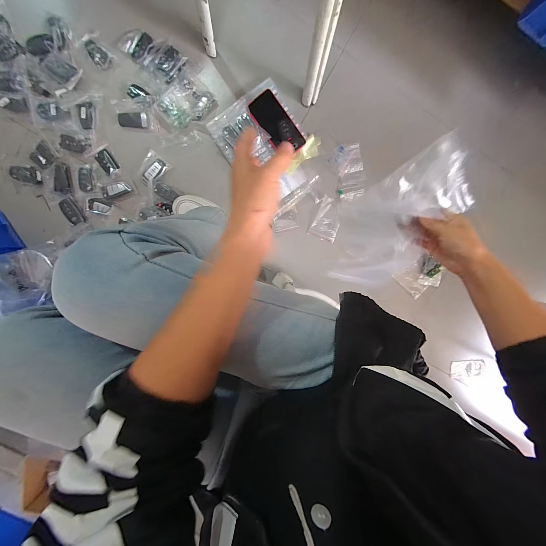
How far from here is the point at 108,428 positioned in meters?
0.153

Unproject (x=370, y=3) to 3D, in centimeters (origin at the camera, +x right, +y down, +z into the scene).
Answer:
(24.7, -68.4, 59.2)

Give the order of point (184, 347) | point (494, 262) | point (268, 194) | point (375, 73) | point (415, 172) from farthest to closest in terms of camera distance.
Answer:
point (375, 73)
point (415, 172)
point (494, 262)
point (268, 194)
point (184, 347)

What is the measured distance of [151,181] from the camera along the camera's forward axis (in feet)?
1.998

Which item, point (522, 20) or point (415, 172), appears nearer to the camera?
point (415, 172)

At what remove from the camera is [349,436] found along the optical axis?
6.37 inches

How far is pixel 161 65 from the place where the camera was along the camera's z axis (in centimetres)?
57.0

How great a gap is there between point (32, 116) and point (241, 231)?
779mm

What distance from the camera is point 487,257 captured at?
315 mm

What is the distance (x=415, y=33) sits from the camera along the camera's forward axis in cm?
61.0

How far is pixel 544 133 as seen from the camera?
688mm

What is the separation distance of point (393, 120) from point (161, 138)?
709 millimetres

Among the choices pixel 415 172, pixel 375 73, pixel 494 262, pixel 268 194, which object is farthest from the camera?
pixel 375 73

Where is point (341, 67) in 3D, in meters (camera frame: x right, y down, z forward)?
(0.204, -0.607, 0.689)

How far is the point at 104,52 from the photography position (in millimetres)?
564

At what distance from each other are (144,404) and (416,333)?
34.2 cm

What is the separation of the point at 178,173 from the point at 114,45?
0.327 meters

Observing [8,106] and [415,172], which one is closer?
[415,172]

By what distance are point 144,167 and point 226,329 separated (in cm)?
59.5

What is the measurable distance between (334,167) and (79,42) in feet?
2.226

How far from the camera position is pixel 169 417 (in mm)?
174

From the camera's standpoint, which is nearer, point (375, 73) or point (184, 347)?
point (184, 347)

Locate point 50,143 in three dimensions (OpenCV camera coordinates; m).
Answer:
(-0.555, -0.323, 0.581)
